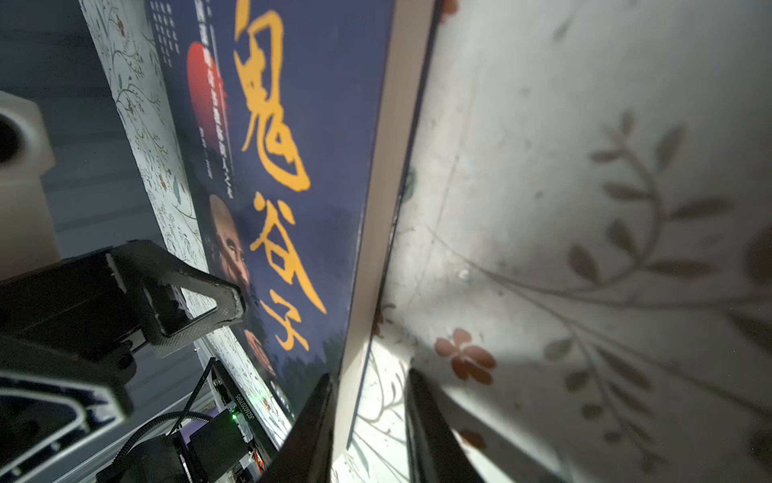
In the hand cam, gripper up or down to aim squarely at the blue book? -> Up
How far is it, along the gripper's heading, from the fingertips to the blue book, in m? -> 0.014 metres
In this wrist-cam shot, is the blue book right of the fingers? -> No
